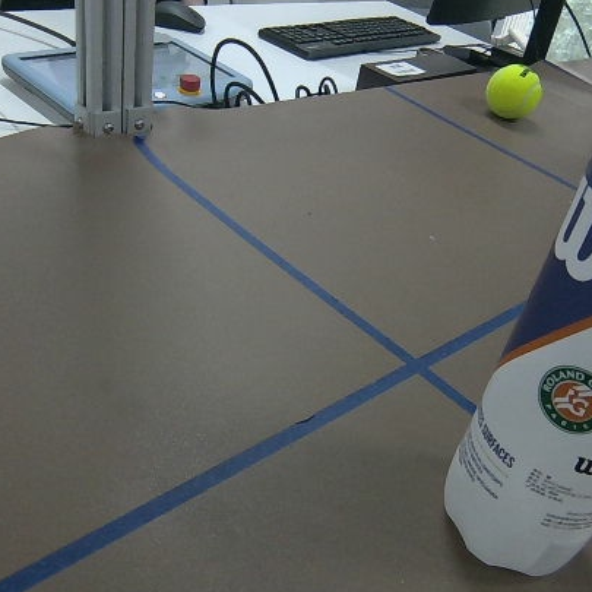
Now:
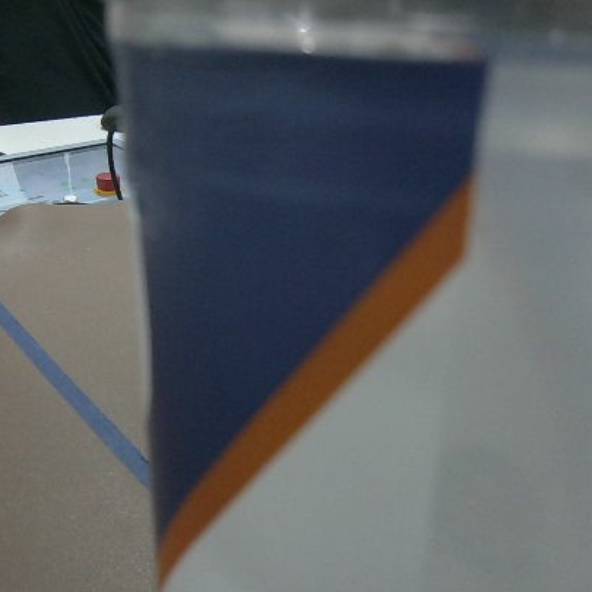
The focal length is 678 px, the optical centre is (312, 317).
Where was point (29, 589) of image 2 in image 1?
[298, 360]
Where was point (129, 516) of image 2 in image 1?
[338, 328]
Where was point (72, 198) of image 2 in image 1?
[160, 95]
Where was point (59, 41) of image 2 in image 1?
out of view
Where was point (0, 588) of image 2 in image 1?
[281, 358]
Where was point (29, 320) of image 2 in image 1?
[216, 200]
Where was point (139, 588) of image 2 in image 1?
[359, 364]
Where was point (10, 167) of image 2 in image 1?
hidden
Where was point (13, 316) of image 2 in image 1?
[203, 196]
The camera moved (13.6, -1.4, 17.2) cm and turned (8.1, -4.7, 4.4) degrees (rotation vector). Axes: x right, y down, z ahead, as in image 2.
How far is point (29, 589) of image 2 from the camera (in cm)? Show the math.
Match in image 1: (298, 360)
Lens distortion: small
Without the rotation = (298, 360) rotated by (-8.1, 4.7, -4.4) degrees = (361, 457)
Parallax in x = 361 - 29 = 332 px
Pixels from centre = 361 - 312 = 49 px
Depth = (focal length * move right - pixels from centre * move ahead) / parallax = (678 * 13.6 - 49 * 17.2) / 332 = (9220.8 - 842.8) / 332 = 8378 / 332 = 25.2 cm
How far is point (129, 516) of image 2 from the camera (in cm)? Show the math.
Match in image 1: (338, 328)
Lens distortion: small
Without the rotation = (338, 328) rotated by (-8.1, 4.7, -4.4) degrees = (399, 421)
Parallax in x = 399 - 129 = 270 px
Pixels from centre = 399 - 312 = 87 px
Depth = (focal length * move right - pixels from centre * move ahead) / parallax = (678 * 13.6 - 87 * 17.2) / 270 = (9220.8 - 1496.4) / 270 = 7724.4 / 270 = 28.6 cm
